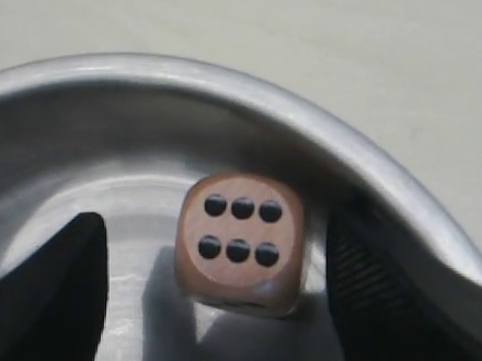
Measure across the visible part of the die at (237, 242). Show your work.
Physical size ≈ 2.9 cm
Endpoints: (176, 235), (303, 251)
Size in pixels = √((303 − 176)² + (251 − 235)²) = 128 px
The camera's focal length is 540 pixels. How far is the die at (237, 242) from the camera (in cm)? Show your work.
Distance from the camera = focal length × physical size / size in pixels = 540 × 2.9 / 128 = 12.2 cm
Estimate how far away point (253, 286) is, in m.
0.117
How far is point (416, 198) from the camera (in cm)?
9.9
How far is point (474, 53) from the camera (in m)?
0.163
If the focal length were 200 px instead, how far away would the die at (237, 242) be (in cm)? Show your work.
Distance from the camera = focal length × physical size / size in pixels = 200 × 2.9 / 128 = 4.5 cm
